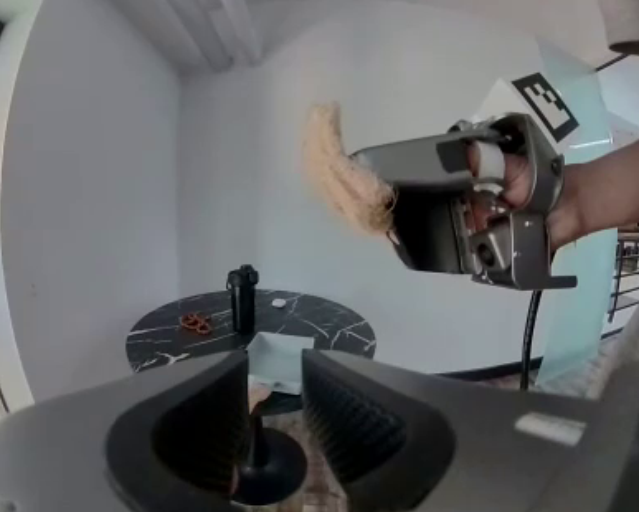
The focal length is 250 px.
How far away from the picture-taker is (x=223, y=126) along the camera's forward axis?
1231 mm

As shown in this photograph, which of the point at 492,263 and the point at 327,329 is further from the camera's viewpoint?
the point at 327,329

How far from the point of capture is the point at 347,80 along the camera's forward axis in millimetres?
1212

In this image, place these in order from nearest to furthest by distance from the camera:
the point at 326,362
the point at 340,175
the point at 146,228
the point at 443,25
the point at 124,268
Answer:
the point at 326,362 → the point at 340,175 → the point at 124,268 → the point at 146,228 → the point at 443,25

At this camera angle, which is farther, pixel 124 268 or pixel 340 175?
pixel 124 268

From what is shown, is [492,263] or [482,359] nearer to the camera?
[492,263]

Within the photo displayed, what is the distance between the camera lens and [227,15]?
0.774 meters

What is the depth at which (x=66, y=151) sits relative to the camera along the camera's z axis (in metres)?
0.515

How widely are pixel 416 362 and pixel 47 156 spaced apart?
77.47 inches

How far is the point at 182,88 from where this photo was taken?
1.183 m

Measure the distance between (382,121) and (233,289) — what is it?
1.158 metres

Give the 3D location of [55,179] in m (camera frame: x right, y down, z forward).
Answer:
(-0.818, -0.224, 0.490)

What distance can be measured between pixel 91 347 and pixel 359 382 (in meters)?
1.092

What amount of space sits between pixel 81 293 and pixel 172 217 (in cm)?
70.7

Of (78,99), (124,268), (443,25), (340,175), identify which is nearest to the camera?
(340,175)

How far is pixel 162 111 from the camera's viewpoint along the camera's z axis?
1.042m

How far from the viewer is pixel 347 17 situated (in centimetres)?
116.0

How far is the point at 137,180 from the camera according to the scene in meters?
0.923

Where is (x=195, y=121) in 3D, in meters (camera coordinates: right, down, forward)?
(-0.716, -0.798, 1.218)

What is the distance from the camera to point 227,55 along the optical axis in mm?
1099

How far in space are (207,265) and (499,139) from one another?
4.638 ft

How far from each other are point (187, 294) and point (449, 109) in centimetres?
187.8

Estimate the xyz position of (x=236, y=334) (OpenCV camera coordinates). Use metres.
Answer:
(-0.248, 0.248, 0.729)
